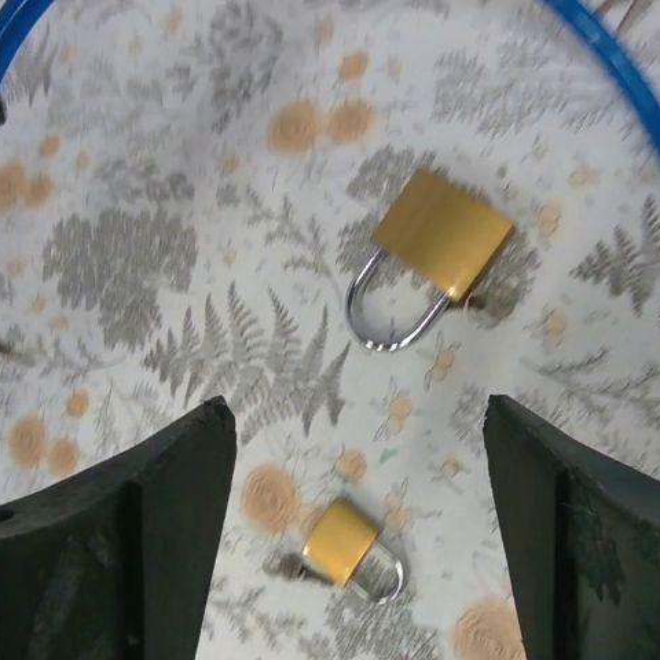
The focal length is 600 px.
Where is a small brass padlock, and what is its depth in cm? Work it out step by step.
Position in the image: (443, 233)
Edge pixels: (363, 343), (468, 193)
Apparent size = √((468 − 363)² + (343 − 193)²) = 183 px
Physical size ≈ 10.2 cm
Depth = focal length × physical size / apparent size = 600 × 10.2 / 183 = 33.4 cm
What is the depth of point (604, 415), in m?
0.291
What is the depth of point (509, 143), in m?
0.333
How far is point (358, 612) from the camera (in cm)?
32.4
